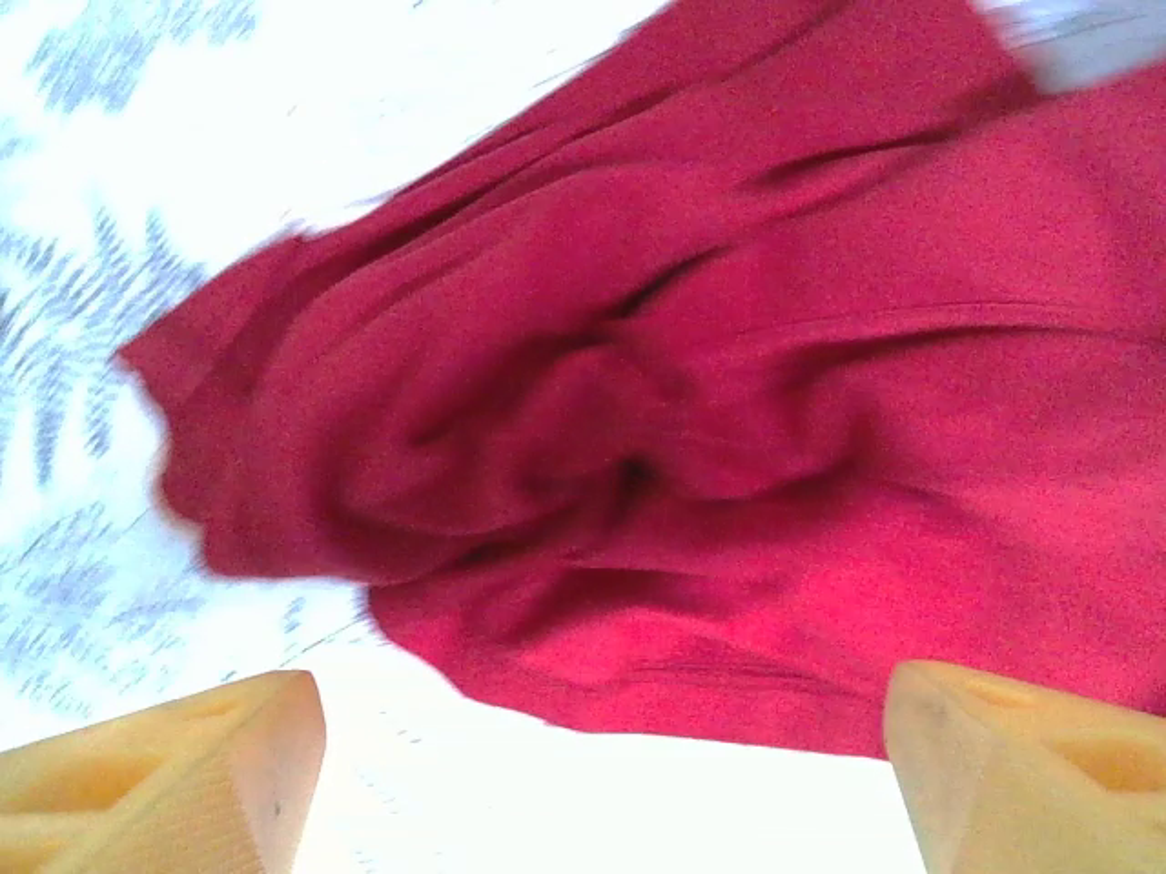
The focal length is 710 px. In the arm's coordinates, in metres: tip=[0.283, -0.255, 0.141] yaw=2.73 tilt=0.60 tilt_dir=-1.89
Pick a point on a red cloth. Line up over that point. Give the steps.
Red cloth: at (735, 392)
Where the gripper would land: (624, 616)
Offset right in the picture ≈ 0.031 m
Offset up in the picture ≈ 0.057 m
Picture right, in the arm's axes = (cos(yaw), sin(yaw)) = (cos(2.73), sin(2.73)) = (-0.916, 0.400)
Picture up, in the arm's axes = (-sin(yaw), cos(yaw)) = (-0.400, -0.916)
Move = offset right × picture right + offset up × picture up = 0.031 × (-0.916, 0.400) + 0.057 × (-0.400, -0.916) = (-0.051, -0.040) m
New position = tip + move = (0.283, -0.255) + (-0.051, -0.040) = (0.232, -0.295) m
Distance to move = √((-0.051)² + (-0.040)²) = 0.065 m
Already lined up (within 0.02 m)? 0.065 ≥ 0.02, so no
